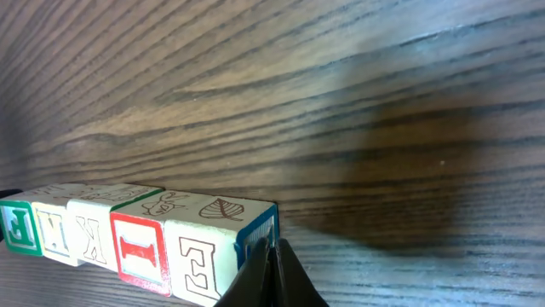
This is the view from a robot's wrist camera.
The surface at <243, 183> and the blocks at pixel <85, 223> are 7.0 centimetres apart.
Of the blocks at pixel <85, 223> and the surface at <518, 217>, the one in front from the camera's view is the surface at <518, 217>.
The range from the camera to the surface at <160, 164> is 13.4 centimetres.
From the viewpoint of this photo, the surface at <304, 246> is 10.9 centimetres away.
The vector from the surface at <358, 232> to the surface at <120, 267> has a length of 9.5 centimetres.
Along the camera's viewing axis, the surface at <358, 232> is 9.9 centimetres out.
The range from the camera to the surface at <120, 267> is 11.1 centimetres.
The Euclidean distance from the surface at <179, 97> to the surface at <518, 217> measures 12.7 centimetres.
